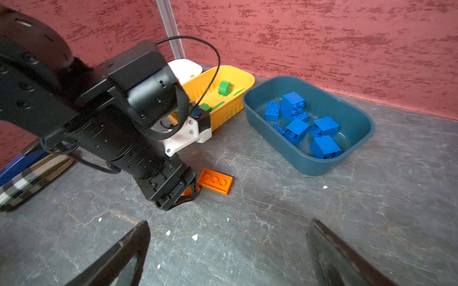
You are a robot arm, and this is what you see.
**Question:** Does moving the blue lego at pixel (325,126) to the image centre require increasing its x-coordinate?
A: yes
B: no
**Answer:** B: no

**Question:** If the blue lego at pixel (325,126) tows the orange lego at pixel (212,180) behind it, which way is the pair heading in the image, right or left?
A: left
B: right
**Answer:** B: right

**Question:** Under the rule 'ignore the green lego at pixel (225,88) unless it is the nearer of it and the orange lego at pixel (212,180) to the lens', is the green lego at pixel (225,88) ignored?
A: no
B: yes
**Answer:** B: yes

